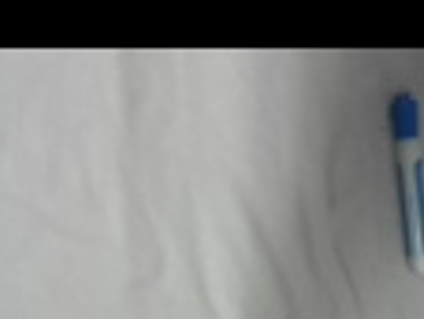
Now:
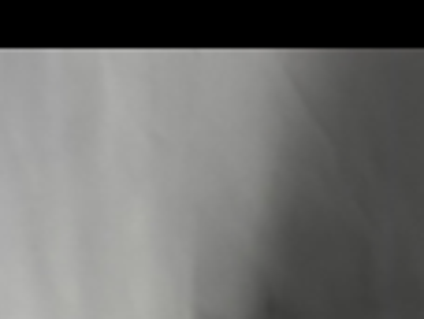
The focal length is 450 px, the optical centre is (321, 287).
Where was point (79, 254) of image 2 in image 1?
[141, 157]
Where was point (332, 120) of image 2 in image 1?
[258, 90]
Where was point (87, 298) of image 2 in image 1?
[145, 179]
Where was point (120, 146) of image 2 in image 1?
[161, 103]
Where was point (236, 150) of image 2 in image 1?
[214, 104]
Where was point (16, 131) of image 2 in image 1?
[112, 97]
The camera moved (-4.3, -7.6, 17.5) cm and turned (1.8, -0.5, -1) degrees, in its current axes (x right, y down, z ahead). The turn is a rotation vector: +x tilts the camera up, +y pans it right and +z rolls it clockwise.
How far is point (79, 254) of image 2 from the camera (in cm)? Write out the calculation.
Match in image 1: (141, 157)
Lens distortion: small
With the camera's turn undone = (141, 157) rotated by (-1.8, 0.5, 1) degrees = (149, 170)
Parallax in y = 170 - 254 = -84 px
Pixels from centre = 170 - 287 = -117 px
Depth = (focal length × move down - pixels from centre × move ahead) / parallax = (450 × (-7.6) - (-117) × 17.5) / (-84) = (-3420 - (-2047.5)) / (-84) = -1372.5 / (-84) = 16.3 cm
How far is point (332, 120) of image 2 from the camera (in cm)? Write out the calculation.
Match in image 1: (258, 90)
Lens distortion: small
With the camera's turn undone = (258, 90) rotated by (-1.8, 0.5, 1) degrees = (266, 106)
Parallax in x = 266 - 332 = -66 px
Pixels from centre = 266 - 321 = -55 px
Depth = (focal length × move right - pixels from centre × move ahead) / parallax = (450 × (-4.3) - (-55) × 17.5) / (-66) = (-1935 - (-962.5)) / (-66) = -972.5 / (-66) = 14.7 cm
